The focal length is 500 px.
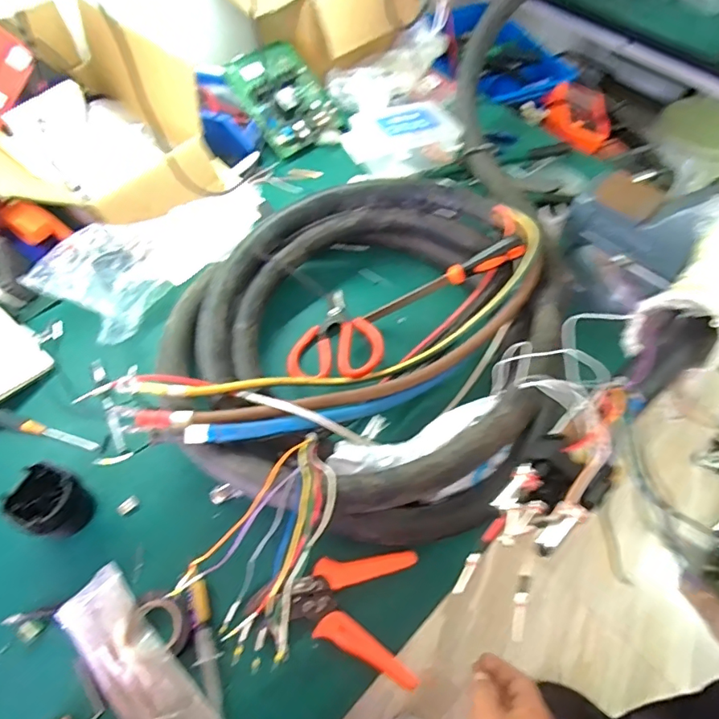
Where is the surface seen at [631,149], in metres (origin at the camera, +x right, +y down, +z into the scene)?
(0.629, -0.483, 1.171)

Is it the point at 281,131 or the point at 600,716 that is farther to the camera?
the point at 600,716

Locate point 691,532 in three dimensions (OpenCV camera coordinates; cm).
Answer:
(102.2, 53.5, 154.7)

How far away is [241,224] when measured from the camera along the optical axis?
0.829 metres

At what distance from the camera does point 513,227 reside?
71.6 centimetres

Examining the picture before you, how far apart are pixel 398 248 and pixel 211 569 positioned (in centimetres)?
52.0

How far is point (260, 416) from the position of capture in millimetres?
563

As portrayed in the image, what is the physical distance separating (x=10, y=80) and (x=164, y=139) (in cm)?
28.9

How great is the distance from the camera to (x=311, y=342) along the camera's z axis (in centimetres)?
71.7

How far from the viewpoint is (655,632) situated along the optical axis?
1.309m

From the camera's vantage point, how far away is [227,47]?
1123 mm

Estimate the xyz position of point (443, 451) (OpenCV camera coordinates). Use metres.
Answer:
(0.090, 0.099, 0.535)

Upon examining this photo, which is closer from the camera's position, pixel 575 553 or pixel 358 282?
pixel 358 282

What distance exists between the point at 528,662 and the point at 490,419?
106.6 centimetres

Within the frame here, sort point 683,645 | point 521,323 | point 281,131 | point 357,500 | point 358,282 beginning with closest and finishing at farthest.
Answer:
point 357,500 → point 521,323 → point 358,282 → point 281,131 → point 683,645

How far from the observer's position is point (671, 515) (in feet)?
1.171

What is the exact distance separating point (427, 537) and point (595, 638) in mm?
1070

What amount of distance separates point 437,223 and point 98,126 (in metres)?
0.545

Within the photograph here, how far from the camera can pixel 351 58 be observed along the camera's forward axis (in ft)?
3.312

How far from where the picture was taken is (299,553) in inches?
19.39

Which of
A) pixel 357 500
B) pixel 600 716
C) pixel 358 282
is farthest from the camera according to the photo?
pixel 600 716

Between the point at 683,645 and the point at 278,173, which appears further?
the point at 683,645

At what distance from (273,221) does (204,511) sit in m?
0.409
